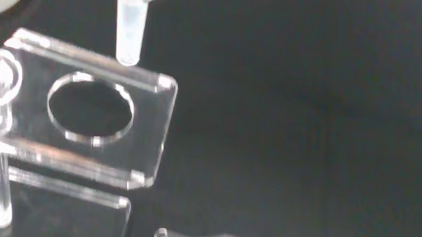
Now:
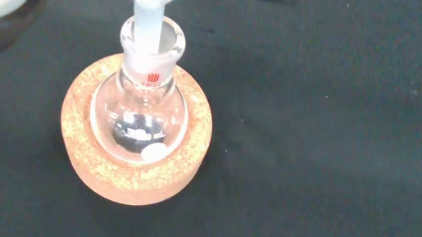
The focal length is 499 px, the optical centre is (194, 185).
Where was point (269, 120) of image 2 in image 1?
out of view
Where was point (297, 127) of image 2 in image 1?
out of view
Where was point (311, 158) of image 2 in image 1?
out of view
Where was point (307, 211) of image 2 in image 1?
out of view
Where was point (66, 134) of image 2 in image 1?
out of view
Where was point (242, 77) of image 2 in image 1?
out of view
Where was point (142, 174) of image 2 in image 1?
out of view
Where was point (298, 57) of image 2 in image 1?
out of view
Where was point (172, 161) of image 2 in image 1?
out of view
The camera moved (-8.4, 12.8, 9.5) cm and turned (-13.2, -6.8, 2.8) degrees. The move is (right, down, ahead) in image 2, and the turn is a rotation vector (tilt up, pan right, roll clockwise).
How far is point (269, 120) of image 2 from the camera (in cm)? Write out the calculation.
Same point in image 1: out of view, so can't triangulate
Depth ≈ 30.3 cm
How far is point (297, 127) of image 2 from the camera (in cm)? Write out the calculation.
Same point in image 1: out of view, so can't triangulate
Depth ≈ 30.4 cm
